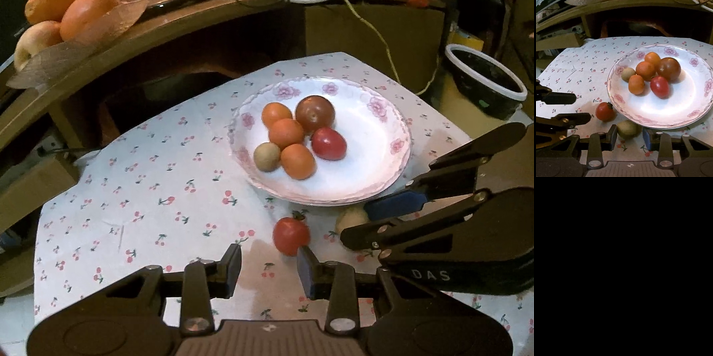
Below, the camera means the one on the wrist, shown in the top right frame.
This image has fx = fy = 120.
**Question:** Please report the distance between the lens and the loose red tomato at <604, 111>. (in centimeters) Answer in JSON.
**Answer:** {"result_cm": 18.0}

**Question:** how far apart the small kiwi at <628, 74> and the greenish kiwi at <628, 130>
(in centimeters) Answer in JSON.
**Answer:** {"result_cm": 10.1}

**Question:** Report the depth value at the greenish kiwi at <628, 130>. (in centimeters) Answer in JSON.
**Answer:** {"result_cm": 13.5}

**Question:** Quick one: depth of the surface at <634, 47>? (in centimeters) Answer in JSON.
**Answer:** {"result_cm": 31.1}

**Question:** Camera distance of the surface at <628, 73>? (in centimeters) Answer in JSON.
**Answer:** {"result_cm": 20.6}

**Question:** Seen from the camera, which is farther off, the small kiwi at <628, 74> or the surface at <576, 81>? Answer in JSON.
**Answer:** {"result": "surface at <576, 81>"}

